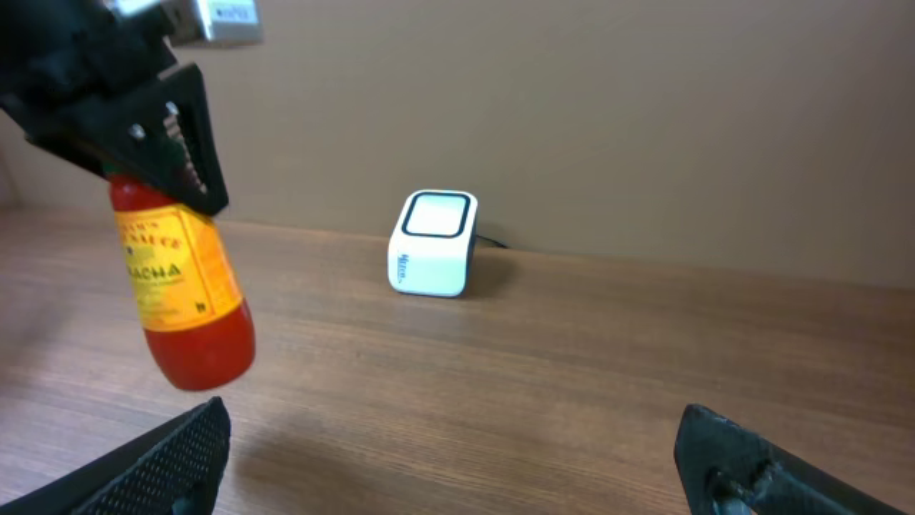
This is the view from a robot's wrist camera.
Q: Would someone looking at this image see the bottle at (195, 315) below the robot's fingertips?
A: No.
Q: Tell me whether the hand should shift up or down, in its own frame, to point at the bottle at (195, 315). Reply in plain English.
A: In the gripper frame, the vertical direction toward the bottle at (195, 315) is down.
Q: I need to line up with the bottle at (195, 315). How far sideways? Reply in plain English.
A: The side-to-side move that centers the gripper on the bottle at (195, 315) is 0.147 metres to the left.
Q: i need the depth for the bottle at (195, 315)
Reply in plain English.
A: The distance from the camera to the bottle at (195, 315) is 0.261 metres.
